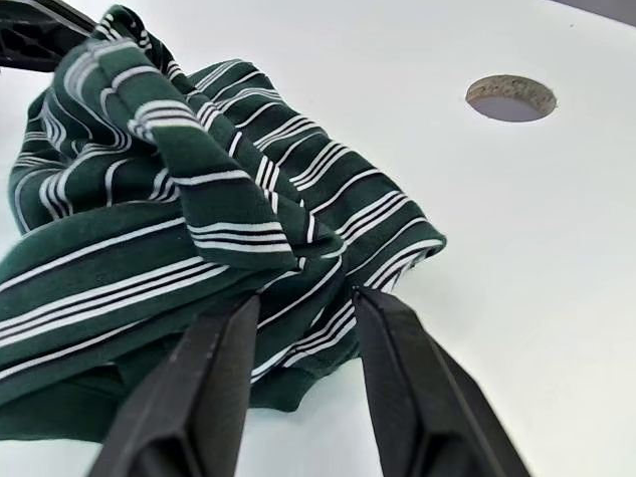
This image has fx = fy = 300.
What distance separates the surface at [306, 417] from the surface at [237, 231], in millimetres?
80
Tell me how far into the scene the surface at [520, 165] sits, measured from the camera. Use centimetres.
19.1
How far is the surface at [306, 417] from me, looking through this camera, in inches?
4.6
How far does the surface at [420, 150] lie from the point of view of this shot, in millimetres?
202
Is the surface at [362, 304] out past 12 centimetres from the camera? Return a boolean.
false
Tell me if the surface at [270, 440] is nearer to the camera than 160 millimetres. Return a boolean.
true
